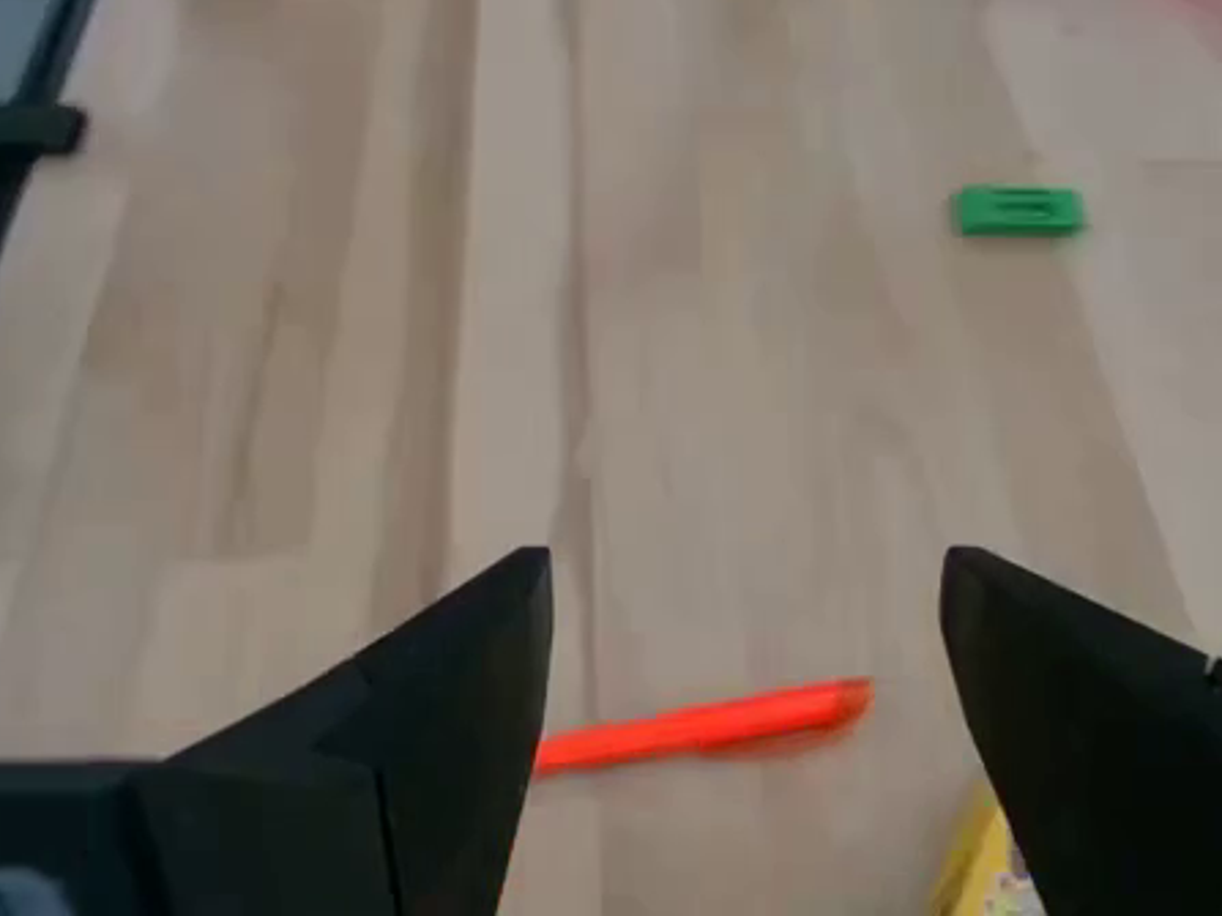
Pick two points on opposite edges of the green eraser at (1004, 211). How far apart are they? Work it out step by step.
Actual span ≈ 5.0 cm
Edge pixels: (955, 211), (1083, 211)
Span in pixels = 1083 - 955 = 128 px
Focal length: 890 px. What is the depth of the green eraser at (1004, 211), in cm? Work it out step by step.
Depth = focal length · actual span / span in pixels = 890 · 5.0 / 128 = 34.8 cm
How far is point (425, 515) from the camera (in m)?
0.294
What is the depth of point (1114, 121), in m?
0.376
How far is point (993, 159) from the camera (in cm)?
36.6
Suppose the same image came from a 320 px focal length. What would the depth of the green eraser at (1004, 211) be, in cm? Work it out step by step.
Depth = focal length · actual span / span in pixels = 320 · 5.0 / 128 = 12.5 cm
